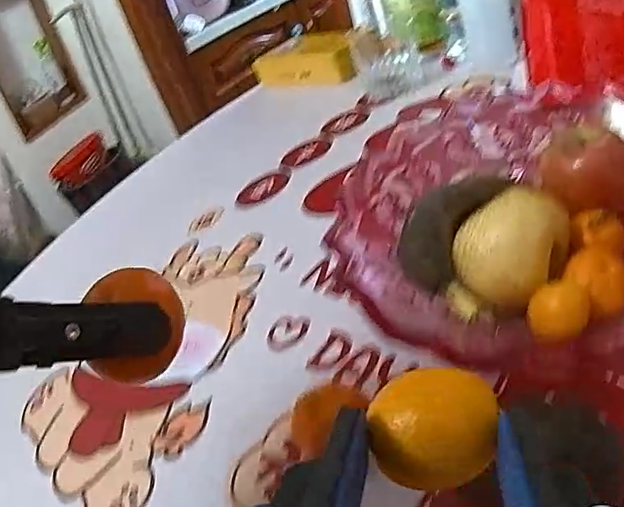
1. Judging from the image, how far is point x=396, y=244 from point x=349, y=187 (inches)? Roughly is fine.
They're about 2 in apart.
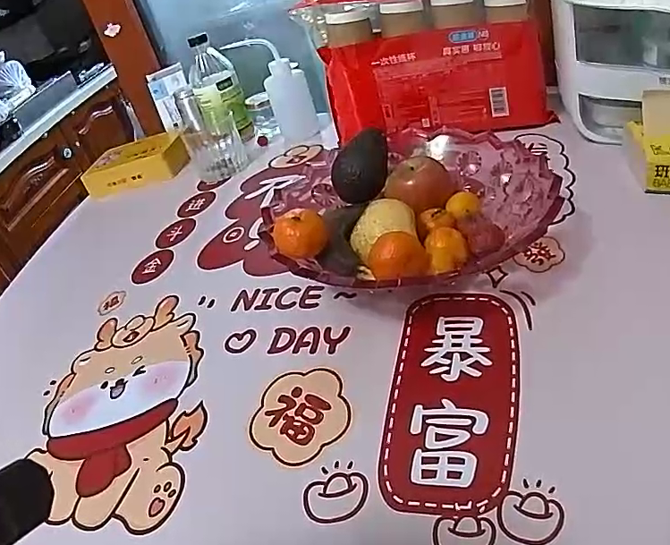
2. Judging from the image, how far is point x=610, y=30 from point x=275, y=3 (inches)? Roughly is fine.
They're about 20 in apart.
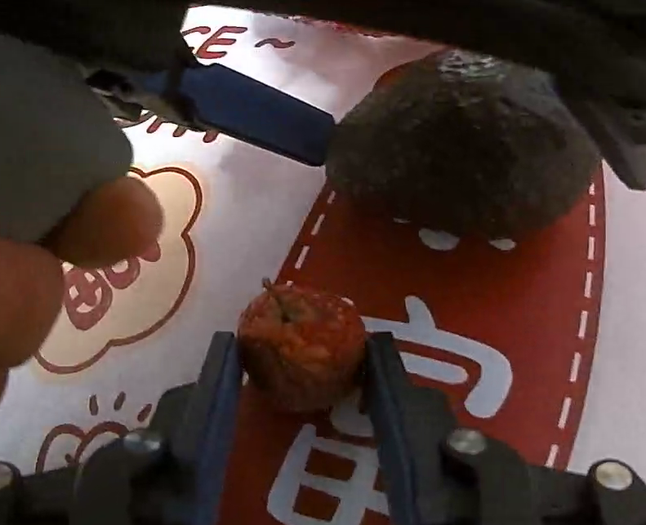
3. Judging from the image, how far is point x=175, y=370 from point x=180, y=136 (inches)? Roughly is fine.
They're about 4 in apart.
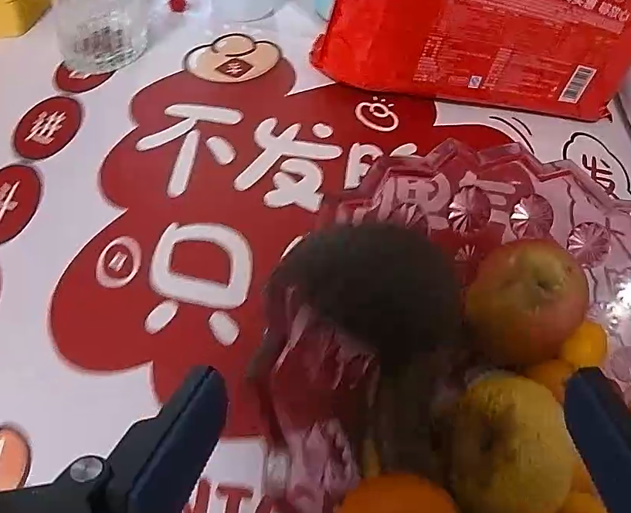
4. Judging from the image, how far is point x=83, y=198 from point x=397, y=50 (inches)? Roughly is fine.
They're about 9 in apart.
